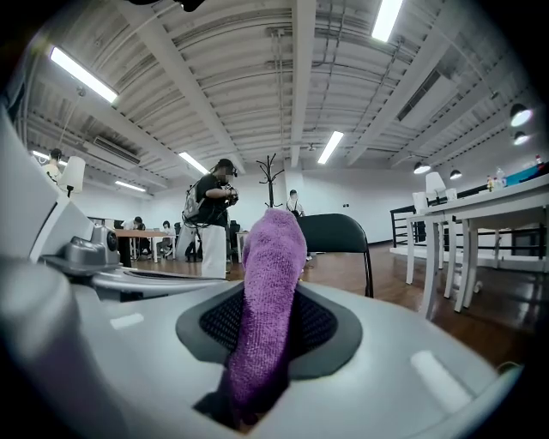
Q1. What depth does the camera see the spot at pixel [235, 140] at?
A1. 273 cm

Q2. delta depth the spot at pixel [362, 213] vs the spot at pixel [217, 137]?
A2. 116 cm

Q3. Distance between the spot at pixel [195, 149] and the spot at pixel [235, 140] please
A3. 107 cm

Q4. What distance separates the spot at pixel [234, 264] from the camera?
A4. 272 cm

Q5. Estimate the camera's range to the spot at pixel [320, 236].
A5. 54 cm

